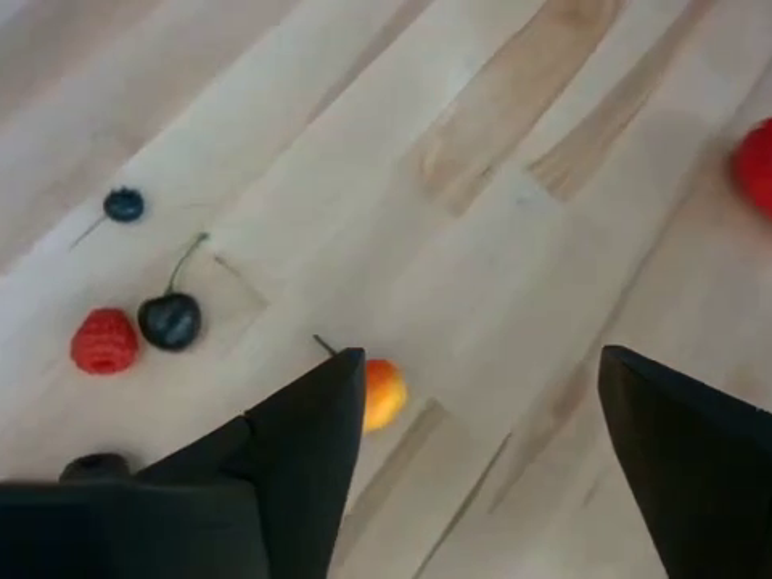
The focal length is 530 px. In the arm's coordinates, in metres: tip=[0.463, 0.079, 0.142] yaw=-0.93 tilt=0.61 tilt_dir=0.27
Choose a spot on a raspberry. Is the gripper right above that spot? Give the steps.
Raspberry: at (103, 340)
Spot straight below the gripper: (398, 385)
Gap right in the image ~ -0.117 m
Gap up in the image ~ 0.016 m
Image right, in the arm's axes = (cos(yaw), sin(yaw)) = (cos(-0.93), sin(-0.93)) = (0.598, -0.802)
Image up, in the arm's axes = (-sin(yaw), cos(yaw)) = (0.802, 0.598)
Move = gap right * image right + gap up * image up = -0.117 * (0.598, -0.802) + 0.016 * (0.802, 0.598) = (-0.057, 0.103) m
Goal = tip + move = (0.463, 0.079) + (-0.057, 0.103) = (0.406, 0.182) m
Length of the move = sqrt((-0.057)**2 + 0.103**2) = 0.118 m
Lined up (within 0.02 m)? 0.118 >= 0.02, so no
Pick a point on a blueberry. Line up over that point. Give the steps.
Blueberry: at (124, 205)
Spot straight below the gripper: (398, 385)
Gap right in the image ~ -0.118 m
Gap up in the image ~ 0.074 m
Image right, in the arm's axes = (cos(yaw), sin(yaw)) = (cos(-0.93), sin(-0.93)) = (0.598, -0.802)
Image up, in the arm's axes = (-sin(yaw), cos(yaw)) = (0.802, 0.598)
Move = gap right * image right + gap up * image up = -0.118 * (0.598, -0.802) + 0.074 * (0.802, 0.598) = (-0.011, 0.139) m
Goal = tip + move = (0.463, 0.079) + (-0.011, 0.139) = (0.452, 0.218) m
Length of the move = sqrt((-0.011)**2 + 0.139**2) = 0.139 m
Already lined up (within 0.02 m)? 0.139 >= 0.02, so no
